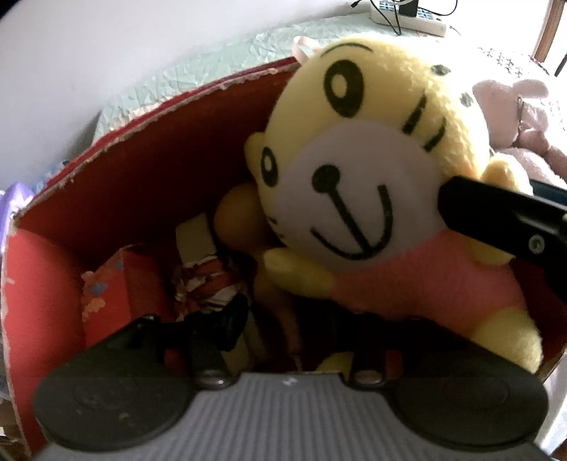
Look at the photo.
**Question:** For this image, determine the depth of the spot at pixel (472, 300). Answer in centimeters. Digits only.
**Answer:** 8.1

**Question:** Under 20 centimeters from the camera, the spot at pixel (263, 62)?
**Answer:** No

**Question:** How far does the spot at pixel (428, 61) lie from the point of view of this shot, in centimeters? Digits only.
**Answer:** 6.5

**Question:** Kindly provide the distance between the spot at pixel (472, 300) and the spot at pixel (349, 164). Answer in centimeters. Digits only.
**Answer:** 7.0

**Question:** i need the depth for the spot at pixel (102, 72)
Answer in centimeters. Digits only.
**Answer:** 33.2

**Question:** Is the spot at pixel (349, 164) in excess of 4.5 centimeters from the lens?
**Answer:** Yes

